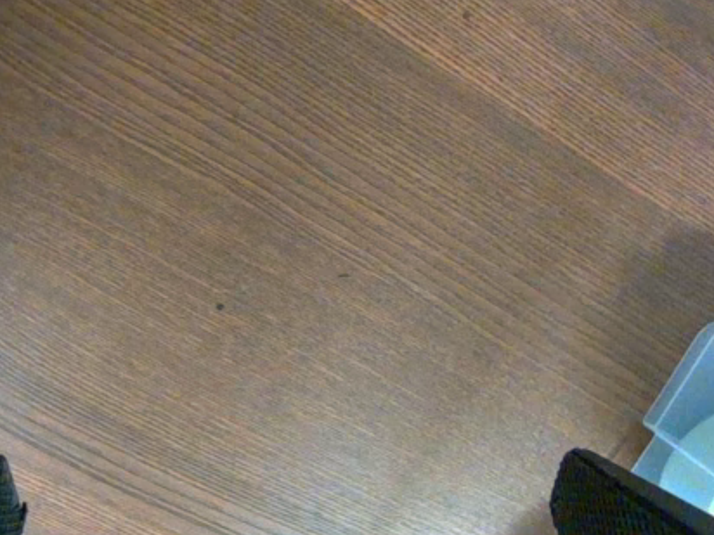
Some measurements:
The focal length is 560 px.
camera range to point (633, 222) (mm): 308
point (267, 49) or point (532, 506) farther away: point (532, 506)
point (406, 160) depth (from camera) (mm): 285
